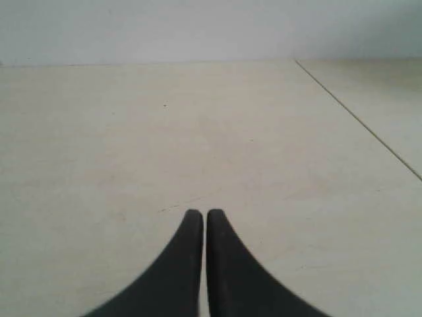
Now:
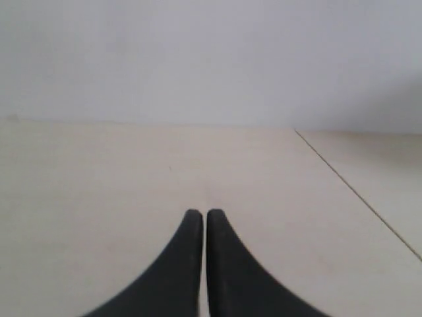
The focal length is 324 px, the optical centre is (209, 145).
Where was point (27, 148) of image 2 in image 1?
[14, 98]
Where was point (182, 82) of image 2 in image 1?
[172, 15]
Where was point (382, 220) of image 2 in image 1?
[387, 146]
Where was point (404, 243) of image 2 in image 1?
[410, 167]
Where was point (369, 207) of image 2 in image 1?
[374, 135]
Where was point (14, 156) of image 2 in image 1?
[1, 106]
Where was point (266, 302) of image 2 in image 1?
on the gripper
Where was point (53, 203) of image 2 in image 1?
[47, 151]
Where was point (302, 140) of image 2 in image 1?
[304, 72]
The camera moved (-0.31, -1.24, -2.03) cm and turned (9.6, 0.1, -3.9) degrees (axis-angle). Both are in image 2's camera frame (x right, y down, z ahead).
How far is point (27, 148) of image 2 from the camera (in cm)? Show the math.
Same point in image 1: (14, 98)
Lens distortion: small
Without the rotation = (14, 98) rotated by (-9.6, -0.1, 3.9) degrees = (18, 140)
Disparity in x = 18 - 27 = -9 px, too small to triangulate
Depth ~ 53.6 cm
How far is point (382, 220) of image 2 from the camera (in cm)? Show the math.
Same point in image 1: (387, 146)
Lens distortion: small
Without the rotation = (387, 146) rotated by (-9.6, -0.1, 3.9) degrees = (387, 213)
Disparity in y = 213 - 220 = -7 px, too small to triangulate
Depth ~ 47.0 cm
